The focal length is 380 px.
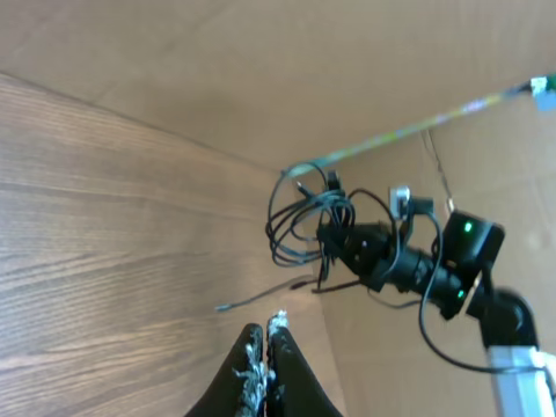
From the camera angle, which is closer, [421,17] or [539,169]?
[421,17]

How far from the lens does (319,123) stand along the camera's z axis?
91.3 cm

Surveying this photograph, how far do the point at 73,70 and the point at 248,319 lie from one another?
576 mm

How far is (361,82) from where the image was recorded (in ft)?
2.51

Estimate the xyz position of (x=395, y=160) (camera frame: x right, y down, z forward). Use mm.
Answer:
(343, -140, 1106)

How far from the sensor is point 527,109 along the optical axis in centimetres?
96.2

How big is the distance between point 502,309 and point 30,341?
1.841ft

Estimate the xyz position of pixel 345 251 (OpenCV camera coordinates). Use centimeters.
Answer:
(9.2, 5.9, 51.4)

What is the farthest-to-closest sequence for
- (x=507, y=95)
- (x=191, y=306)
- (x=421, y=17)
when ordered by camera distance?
(x=507, y=95) → (x=191, y=306) → (x=421, y=17)

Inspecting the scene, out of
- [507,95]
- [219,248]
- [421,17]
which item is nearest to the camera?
[421,17]

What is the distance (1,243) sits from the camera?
17.48 inches

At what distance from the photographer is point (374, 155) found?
1138 mm

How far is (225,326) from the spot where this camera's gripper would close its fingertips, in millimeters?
692

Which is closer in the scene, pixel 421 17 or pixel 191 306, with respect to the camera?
pixel 421 17

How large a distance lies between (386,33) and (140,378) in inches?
26.38

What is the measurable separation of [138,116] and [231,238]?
329mm

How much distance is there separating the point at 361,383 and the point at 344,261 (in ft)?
2.42

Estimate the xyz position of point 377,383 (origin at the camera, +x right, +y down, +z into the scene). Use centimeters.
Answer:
(28.1, 49.8, 106.8)

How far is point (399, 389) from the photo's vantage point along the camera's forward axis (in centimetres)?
104.0

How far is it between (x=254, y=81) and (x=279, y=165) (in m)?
0.47

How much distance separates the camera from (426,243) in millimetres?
1031

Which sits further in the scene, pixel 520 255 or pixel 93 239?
pixel 520 255

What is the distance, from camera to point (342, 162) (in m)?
1.19

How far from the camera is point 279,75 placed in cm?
67.7

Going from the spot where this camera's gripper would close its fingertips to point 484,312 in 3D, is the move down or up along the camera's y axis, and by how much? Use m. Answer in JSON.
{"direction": "down", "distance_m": 0.091}

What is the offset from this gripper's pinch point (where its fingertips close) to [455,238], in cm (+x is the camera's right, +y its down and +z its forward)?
(23.3, 0.4, 39.5)

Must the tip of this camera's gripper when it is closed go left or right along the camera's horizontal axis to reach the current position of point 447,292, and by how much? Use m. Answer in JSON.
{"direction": "right", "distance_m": 0.221}
